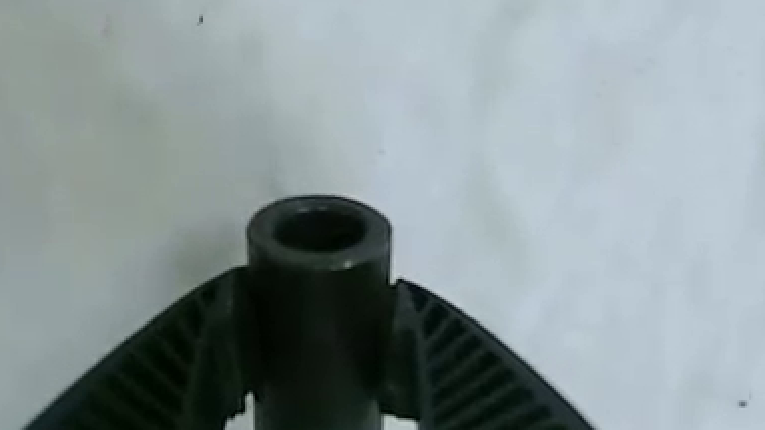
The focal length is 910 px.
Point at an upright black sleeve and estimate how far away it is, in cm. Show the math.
Location: (316, 332)
Endpoints: (259, 341), (389, 335)
Apparent size = √((389 - 259)² + (341 - 335)²) = 130 px
Actual size ≈ 1.7 cm
Depth = focal length × actual size / apparent size = 910 × 1.7 / 130 = 11.9 cm
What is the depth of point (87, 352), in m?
0.147
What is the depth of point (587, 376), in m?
0.148
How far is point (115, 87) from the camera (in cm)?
13.8
